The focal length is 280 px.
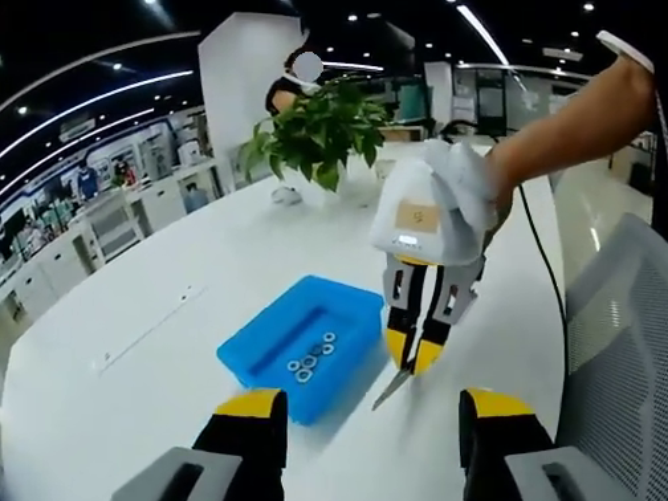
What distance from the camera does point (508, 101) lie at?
4353 millimetres

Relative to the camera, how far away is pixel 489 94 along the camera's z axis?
4504 mm

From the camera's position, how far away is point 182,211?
2312mm

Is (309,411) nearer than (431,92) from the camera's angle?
Yes

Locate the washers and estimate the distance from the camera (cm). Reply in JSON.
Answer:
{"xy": [313, 357], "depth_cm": 30.9}

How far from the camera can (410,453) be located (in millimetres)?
190

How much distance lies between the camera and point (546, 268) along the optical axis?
1.218 ft

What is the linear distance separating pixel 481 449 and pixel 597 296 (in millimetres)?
370

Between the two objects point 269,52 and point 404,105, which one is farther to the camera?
point 269,52

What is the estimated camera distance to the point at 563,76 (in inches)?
132.24

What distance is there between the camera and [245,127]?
11.192ft

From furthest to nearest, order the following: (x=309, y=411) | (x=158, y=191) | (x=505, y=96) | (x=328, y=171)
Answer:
(x=505, y=96)
(x=158, y=191)
(x=328, y=171)
(x=309, y=411)

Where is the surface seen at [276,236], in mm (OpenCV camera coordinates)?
(-136, -33, 649)

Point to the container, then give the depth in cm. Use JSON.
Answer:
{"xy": [260, 343], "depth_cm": 31.9}

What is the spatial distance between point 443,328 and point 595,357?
0.232 m

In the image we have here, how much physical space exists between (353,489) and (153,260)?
0.747m

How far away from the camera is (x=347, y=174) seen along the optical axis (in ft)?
3.498

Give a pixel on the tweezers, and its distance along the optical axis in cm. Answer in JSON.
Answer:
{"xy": [392, 385], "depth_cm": 25.1}

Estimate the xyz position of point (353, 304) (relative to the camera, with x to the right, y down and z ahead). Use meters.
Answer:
(0.023, 0.066, 0.339)

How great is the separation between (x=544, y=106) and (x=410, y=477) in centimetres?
639.5
